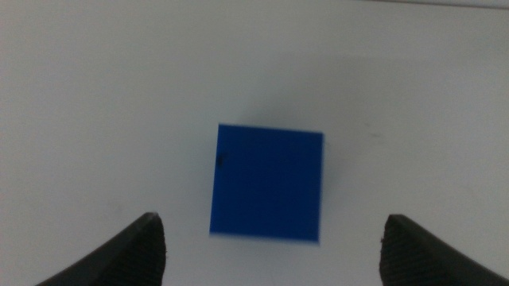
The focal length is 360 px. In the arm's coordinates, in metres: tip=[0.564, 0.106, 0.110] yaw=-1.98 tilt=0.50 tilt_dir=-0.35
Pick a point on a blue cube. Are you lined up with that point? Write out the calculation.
Blue cube: at (267, 177)
Spot straight below the gripper: (272, 226)
Error right in the picture ≈ -0.003 m
Error up in the picture ≈ 0.022 m
Picture right, in the arm's axes = (cos(yaw), sin(yaw)) = (cos(-1.98), sin(-1.98)) = (-0.398, -0.917)
Picture up, in the arm's axes = (-sin(yaw), cos(yaw)) = (0.917, -0.398)
Move = error right × picture right + error up × picture up = -0.003 × (-0.398, -0.917) + 0.022 × (0.917, -0.398) = (0.021, -0.006) m
Target = tip + move = (0.564, 0.106) + (0.021, -0.006) = (0.585, 0.100) m
Length of the move = √(0.021² + (-0.006)²) = 0.022 m
Lined up (within 0.02 m)? 0.022 ≥ 0.02, so no
